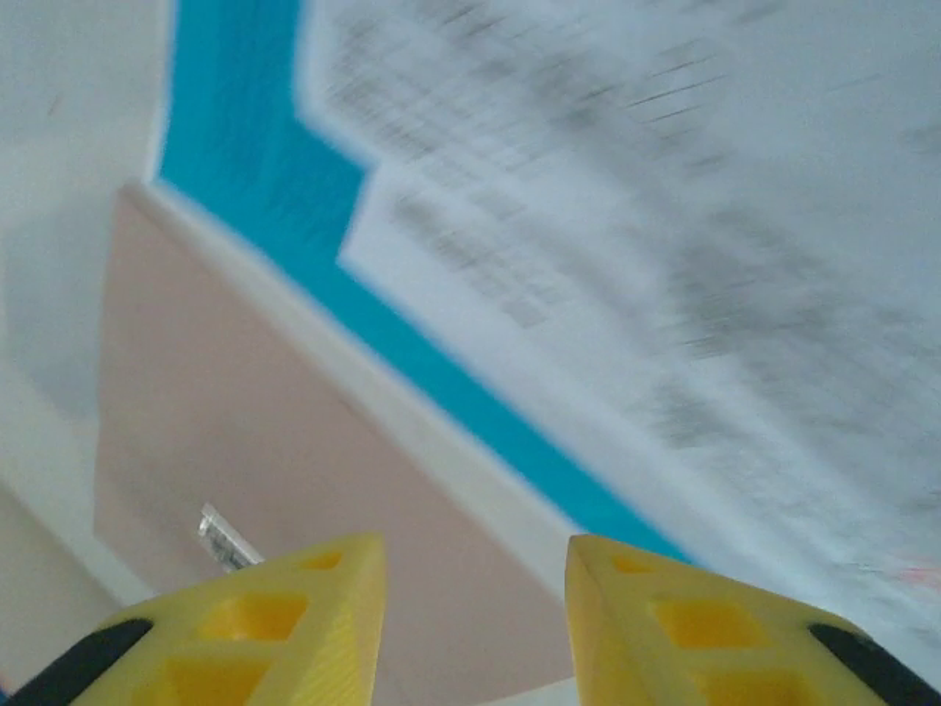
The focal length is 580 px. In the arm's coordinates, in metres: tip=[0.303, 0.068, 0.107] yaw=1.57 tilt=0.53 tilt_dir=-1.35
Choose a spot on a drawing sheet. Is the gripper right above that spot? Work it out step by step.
Drawing sheet: at (655, 212)
Going straight down, the gripper lands at: (640, 317)
Error right in the image ≈ -0.001 m
Error up in the image ≈ 0.030 m
Image right, in the arm's axes = (cos(yaw), sin(yaw)) = (cos(1.57), sin(1.57)) = (0.001, 1.000)
Image up, in the arm's axes = (-sin(yaw), cos(yaw)) = (-1.000, 0.001)
Move = error right · image right + error up · image up = -0.001 · (0.001, 1.000) + 0.030 · (-1.000, 0.001) = (-0.030, -0.001) m
Goal = tip + move = (0.303, 0.068) + (-0.030, -0.001) = (0.273, 0.067) m
Distance to move = √((-0.030)² + (-0.001)²) = 0.030 m
Lined up (within 0.02 m)? 0.030 ≥ 0.02, so no
